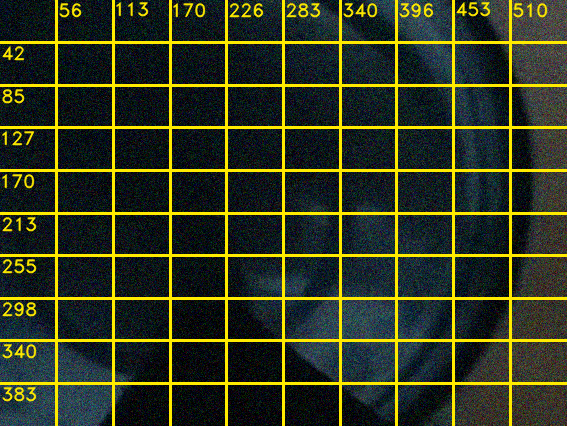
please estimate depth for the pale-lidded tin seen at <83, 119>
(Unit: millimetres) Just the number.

113

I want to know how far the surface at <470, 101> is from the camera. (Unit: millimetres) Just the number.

123

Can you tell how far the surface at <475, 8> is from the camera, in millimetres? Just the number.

118

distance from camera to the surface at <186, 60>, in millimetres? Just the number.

113

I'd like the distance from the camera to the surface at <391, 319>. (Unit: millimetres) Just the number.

132

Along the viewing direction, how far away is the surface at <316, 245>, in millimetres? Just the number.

126

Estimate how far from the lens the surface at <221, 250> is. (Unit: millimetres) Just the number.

123

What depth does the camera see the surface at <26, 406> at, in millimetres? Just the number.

126

